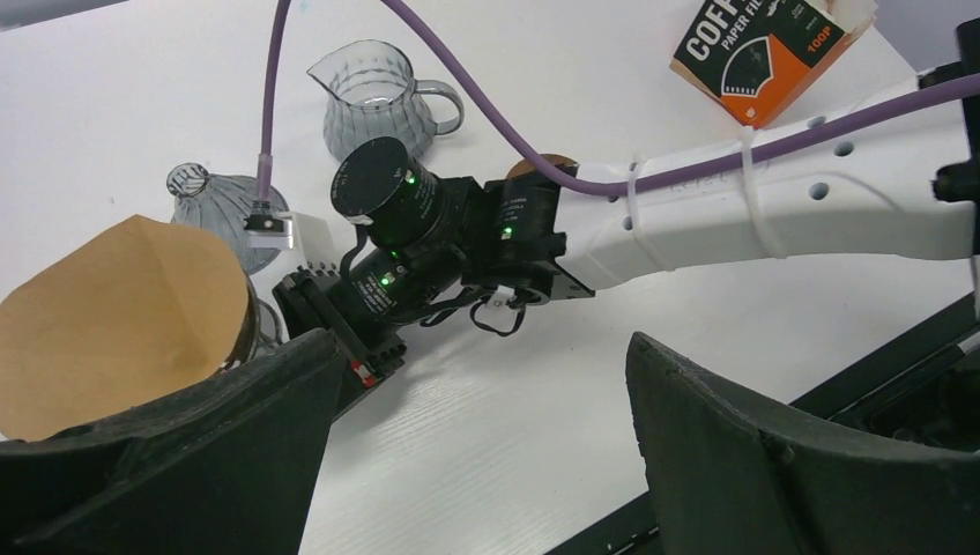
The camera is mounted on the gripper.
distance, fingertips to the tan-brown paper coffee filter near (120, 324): 7.5 inches
